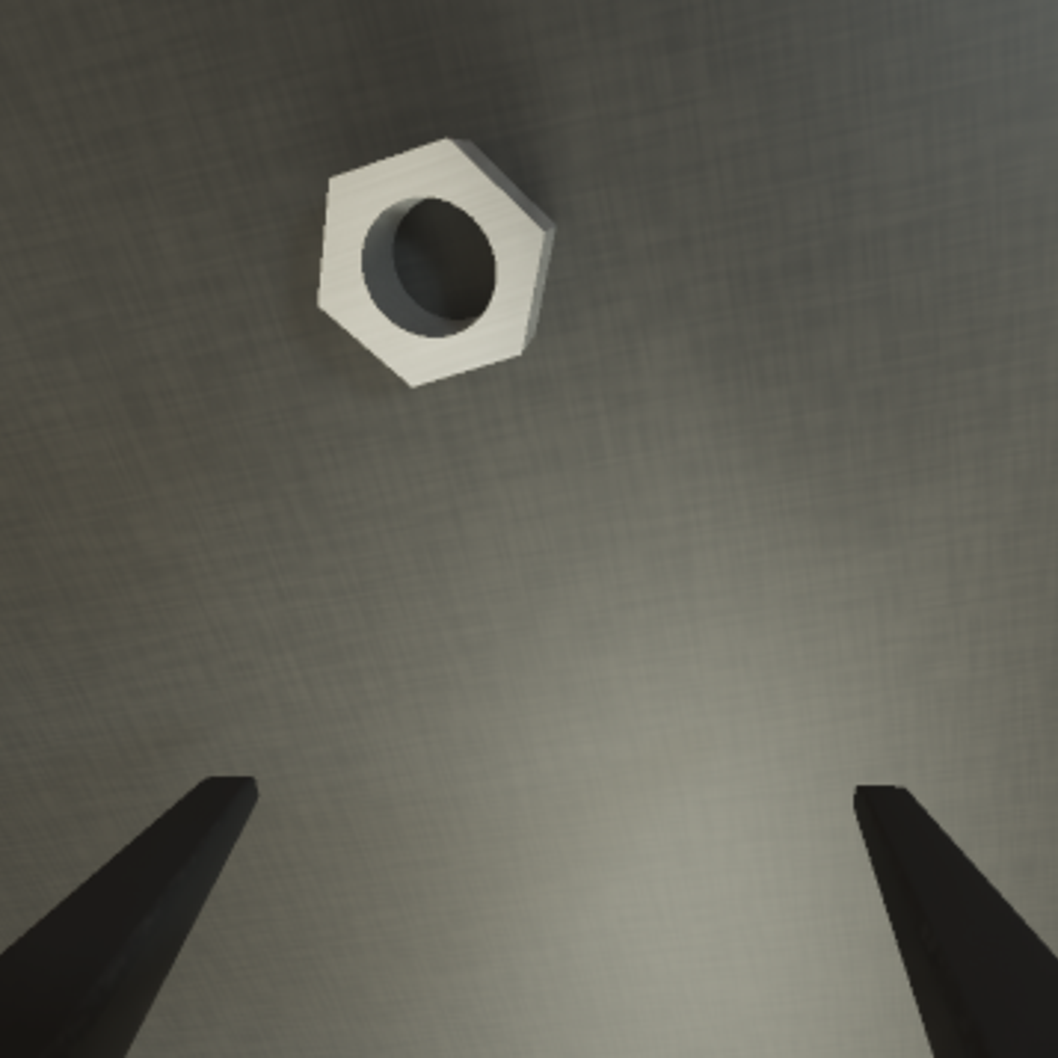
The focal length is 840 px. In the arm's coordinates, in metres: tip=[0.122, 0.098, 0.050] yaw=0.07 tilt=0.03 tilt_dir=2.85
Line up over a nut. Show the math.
Nut: at (377, 285)
Where the gripper would land: (574, 660)
Gap right in the picture ≈ -0.030 m
Gap up in the picture ≈ 0.076 m
Picture right, in the arm's axes = (cos(yaw), sin(yaw)) = (cos(0.07), sin(0.07)) = (0.998, 0.070)
Picture up, in the arm's axes = (-sin(yaw), cos(yaw)) = (-0.070, 0.998)
Move = gap right × picture right + gap up × picture up = -0.030 × (0.998, 0.070) + 0.076 × (-0.070, 0.998) = (-0.035, 0.074) m
New position = tip + move = (0.122, 0.098) + (-0.035, 0.074) = (0.087, 0.172) m
Distance to move = √((-0.035)² + 0.074²) = 0.082 m
Lined up before the move (within 0.02 m)? 0.082 ≥ 0.02, so no
